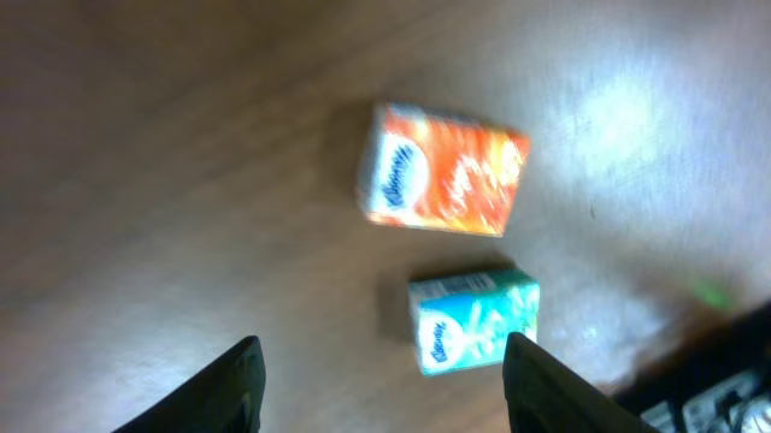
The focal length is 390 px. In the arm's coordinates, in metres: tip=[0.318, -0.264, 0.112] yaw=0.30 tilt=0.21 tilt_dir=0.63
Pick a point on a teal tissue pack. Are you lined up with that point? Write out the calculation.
Teal tissue pack: at (472, 319)
Spot straight below the gripper: (339, 194)
Error right in the image ≈ 0.070 m
Error up in the image ≈ -0.071 m
Image right, in the arm's axes = (cos(yaw), sin(yaw)) = (cos(0.30), sin(0.30)) = (0.955, 0.296)
Image up, in the arm's axes = (-sin(yaw), cos(yaw)) = (-0.296, 0.955)
Move = error right × image right + error up × image up = 0.070 × (0.955, 0.296) + (-0.071) × (-0.296, 0.955) = (0.088, -0.047) m
New position = tip + move = (0.318, -0.264) + (0.088, -0.047) = (0.406, -0.311) m
Length of the move = √(0.088² + (-0.047)²) = 0.100 m
Lined up (within 0.02 m)? 0.100 ≥ 0.02, so no
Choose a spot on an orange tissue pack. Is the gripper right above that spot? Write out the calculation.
Orange tissue pack: at (443, 168)
Spot straight below the gripper: (339, 194)
Error right in the image ≈ 0.047 m
Error up in the image ≈ 0.019 m
Image right, in the arm's axes = (cos(yaw), sin(yaw)) = (cos(0.30), sin(0.30)) = (0.955, 0.296)
Image up, in the arm's axes = (-sin(yaw), cos(yaw)) = (-0.296, 0.955)
Move = error right × image right + error up × image up = 0.047 × (0.955, 0.296) + 0.019 × (-0.296, 0.955) = (0.039, 0.032) m
New position = tip + move = (0.318, -0.264) + (0.039, 0.032) = (0.357, -0.232) m
Length of the move = √(0.039² + 0.032²) = 0.050 m
Lined up (within 0.02 m)? 0.050 ≥ 0.02, so no
